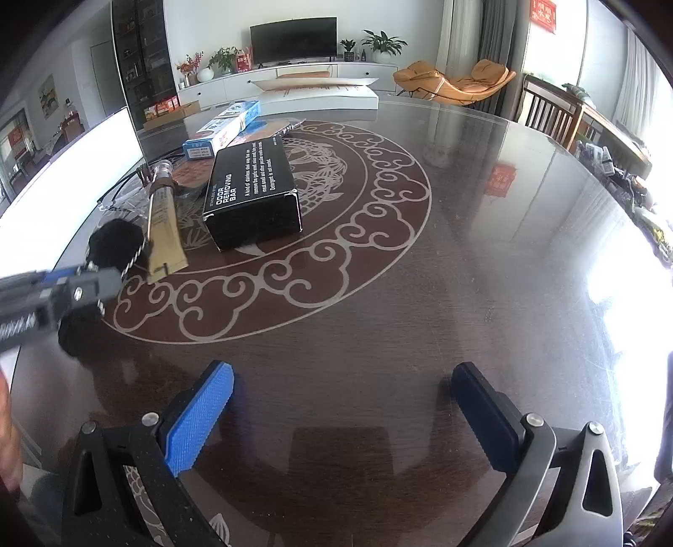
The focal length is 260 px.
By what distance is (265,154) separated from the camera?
0.171 m

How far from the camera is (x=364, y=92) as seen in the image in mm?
349

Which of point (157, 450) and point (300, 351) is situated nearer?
point (157, 450)

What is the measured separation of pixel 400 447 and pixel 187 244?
7.30 inches

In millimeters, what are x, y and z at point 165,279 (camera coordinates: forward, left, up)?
(147, 118, 6)

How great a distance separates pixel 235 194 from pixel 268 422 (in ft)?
0.413

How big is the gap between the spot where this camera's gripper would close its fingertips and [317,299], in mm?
34

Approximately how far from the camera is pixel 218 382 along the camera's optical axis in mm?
94

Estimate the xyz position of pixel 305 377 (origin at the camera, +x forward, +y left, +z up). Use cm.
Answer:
(11.4, 1.6, -4.1)

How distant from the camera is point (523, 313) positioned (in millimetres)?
131

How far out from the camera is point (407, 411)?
10.4 centimetres

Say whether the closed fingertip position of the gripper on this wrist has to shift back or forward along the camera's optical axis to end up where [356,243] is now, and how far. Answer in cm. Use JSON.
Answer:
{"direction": "forward", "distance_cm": 3.3}

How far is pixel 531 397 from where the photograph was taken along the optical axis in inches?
3.98

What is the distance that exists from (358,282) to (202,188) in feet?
0.541

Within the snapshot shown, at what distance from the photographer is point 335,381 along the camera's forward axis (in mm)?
113

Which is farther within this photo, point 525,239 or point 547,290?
point 525,239

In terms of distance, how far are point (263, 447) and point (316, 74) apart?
2.703 m

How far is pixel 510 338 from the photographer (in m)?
0.122

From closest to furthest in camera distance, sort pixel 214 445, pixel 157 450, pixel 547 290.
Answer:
1. pixel 157 450
2. pixel 214 445
3. pixel 547 290

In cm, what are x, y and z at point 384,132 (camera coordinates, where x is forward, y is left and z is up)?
(28.1, -5.6, 19.6)

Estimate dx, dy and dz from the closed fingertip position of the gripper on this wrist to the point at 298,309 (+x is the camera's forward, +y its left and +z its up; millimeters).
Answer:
(6, 23, 25)

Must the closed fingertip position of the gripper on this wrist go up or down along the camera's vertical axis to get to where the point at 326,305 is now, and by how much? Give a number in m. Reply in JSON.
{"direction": "up", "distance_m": 0.028}

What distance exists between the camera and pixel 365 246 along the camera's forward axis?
0.161 metres

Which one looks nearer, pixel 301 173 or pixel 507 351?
pixel 507 351

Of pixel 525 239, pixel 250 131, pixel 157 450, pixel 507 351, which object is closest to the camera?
pixel 157 450

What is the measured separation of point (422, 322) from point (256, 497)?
11.8 cm
